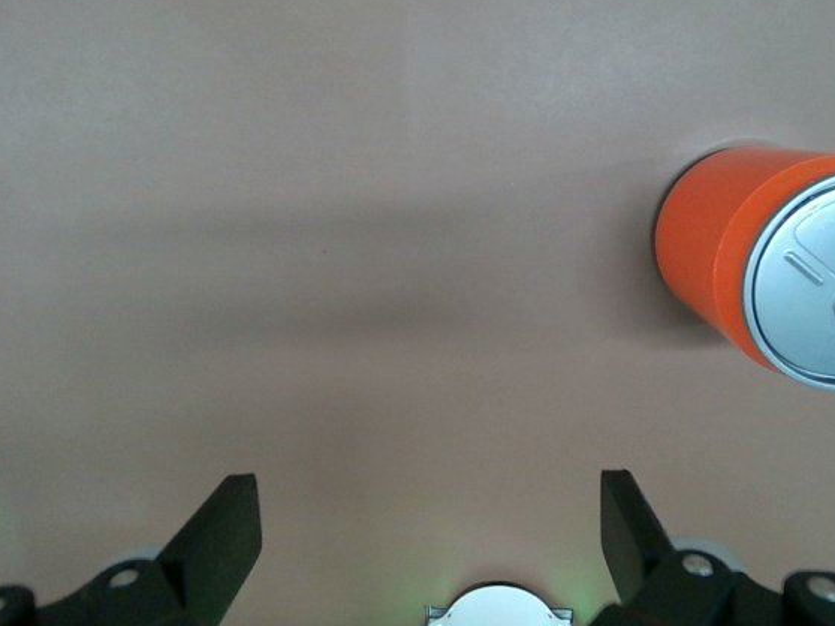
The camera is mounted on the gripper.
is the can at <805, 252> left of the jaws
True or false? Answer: False
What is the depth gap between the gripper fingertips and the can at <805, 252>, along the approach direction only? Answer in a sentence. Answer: The forward offset of the can at <805, 252> from the gripper's fingertips along the gripper's pointing direction is 0.251m.
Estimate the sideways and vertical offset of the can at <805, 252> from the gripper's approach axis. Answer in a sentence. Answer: Aligning the claw with the can at <805, 252> in the gripper's own frame takes 0.254m right and 0.043m up.
